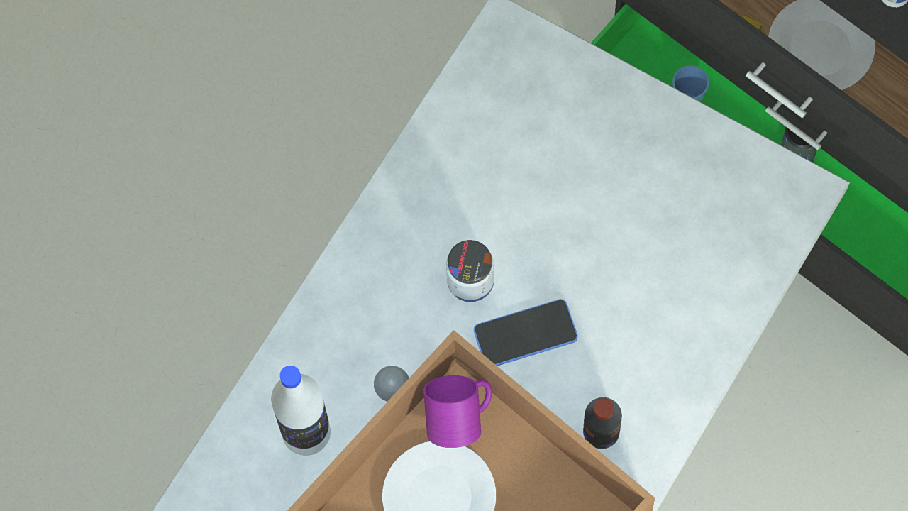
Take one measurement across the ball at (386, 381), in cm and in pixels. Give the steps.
Actual size ~ 5.4 cm
Edge pixels: (376, 393), (400, 367)
Size in pixels = sqrt((400 - 376)**2 + (393 - 367)**2) = 35 px
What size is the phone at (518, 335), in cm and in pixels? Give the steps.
Actual size ~ 15.3 cm
Edge pixels: (479, 347), (572, 319)
Size in pixels = sqrt((572 - 479)**2 + (347 - 319)**2) = 97 px
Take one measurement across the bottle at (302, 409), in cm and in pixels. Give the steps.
Actual size ~ 7.3 cm
Edge pixels: (276, 417), (323, 403)
Size in pixels = sqrt((323 - 276)**2 + (417 - 403)**2) = 49 px
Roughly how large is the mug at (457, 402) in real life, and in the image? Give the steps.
Actual size ~ 11.5 cm
Edge pixels: (457, 375), (457, 447)
Size in pixels = 447 - 375 = 72 px
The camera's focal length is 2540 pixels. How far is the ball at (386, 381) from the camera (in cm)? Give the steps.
Distance from the camera = focal length * actual size / size in pixels = 2540 * 5.4 / 35 = 391.9 cm
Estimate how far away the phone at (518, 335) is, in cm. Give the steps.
Distance from the camera = focal length * actual size / size in pixels = 2540 * 15.3 / 97 = 400.6 cm
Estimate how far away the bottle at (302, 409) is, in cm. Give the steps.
Distance from the camera = focal length * actual size / size in pixels = 2540 * 7.3 / 49 = 378.4 cm
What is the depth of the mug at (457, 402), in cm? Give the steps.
Distance from the camera = focal length * actual size / size in pixels = 2540 * 11.5 / 72 = 405.7 cm
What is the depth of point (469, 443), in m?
3.870
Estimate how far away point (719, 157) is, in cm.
408.0
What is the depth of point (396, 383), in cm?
390.7
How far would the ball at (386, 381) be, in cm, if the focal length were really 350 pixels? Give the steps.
Distance from the camera = focal length * actual size / size in pixels = 350 * 5.4 / 35 = 54.0 cm
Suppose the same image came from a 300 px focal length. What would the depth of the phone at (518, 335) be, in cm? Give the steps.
Distance from the camera = focal length * actual size / size in pixels = 300 * 15.3 / 97 = 47.3 cm
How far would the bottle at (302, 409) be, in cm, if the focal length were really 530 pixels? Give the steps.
Distance from the camera = focal length * actual size / size in pixels = 530 * 7.3 / 49 = 79.0 cm
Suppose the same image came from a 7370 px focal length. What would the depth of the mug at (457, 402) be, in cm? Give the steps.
Distance from the camera = focal length * actual size / size in pixels = 7370 * 11.5 / 72 = 1177.2 cm
